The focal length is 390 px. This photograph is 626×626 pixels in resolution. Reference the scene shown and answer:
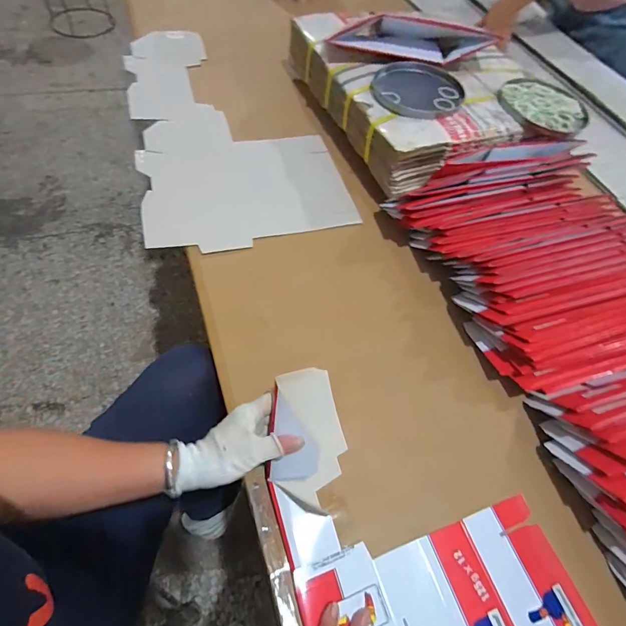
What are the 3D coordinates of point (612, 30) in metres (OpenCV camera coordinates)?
(0.882, -0.832, 1.152)

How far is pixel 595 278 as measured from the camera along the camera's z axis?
56.0 cm

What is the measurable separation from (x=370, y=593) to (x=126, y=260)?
4.752ft

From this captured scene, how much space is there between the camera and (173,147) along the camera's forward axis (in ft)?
2.540

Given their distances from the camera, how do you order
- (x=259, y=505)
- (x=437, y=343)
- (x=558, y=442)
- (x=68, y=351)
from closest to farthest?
(x=259, y=505)
(x=558, y=442)
(x=437, y=343)
(x=68, y=351)

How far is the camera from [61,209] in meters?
1.613

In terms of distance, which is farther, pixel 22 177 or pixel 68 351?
pixel 22 177

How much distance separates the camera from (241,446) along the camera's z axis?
410 millimetres

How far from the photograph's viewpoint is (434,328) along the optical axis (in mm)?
607

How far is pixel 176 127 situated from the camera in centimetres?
81.0

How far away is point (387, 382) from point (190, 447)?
0.271 m

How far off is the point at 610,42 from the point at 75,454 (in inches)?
66.07

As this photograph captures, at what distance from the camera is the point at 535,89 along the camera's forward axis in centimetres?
75.9

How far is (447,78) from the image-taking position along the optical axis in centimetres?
74.0

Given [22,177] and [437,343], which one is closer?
[437,343]

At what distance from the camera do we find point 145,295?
1.414m

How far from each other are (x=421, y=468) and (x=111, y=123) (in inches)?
81.98

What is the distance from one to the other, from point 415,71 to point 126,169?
1.490 metres

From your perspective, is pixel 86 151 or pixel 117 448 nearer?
pixel 117 448

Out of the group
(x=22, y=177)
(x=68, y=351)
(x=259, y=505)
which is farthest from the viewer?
(x=22, y=177)

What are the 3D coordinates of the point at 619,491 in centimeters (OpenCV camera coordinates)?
(32.9, 19.2, 42.1)

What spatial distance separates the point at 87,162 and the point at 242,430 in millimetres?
1865

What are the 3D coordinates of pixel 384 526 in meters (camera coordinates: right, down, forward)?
(0.082, 0.244, 0.447)
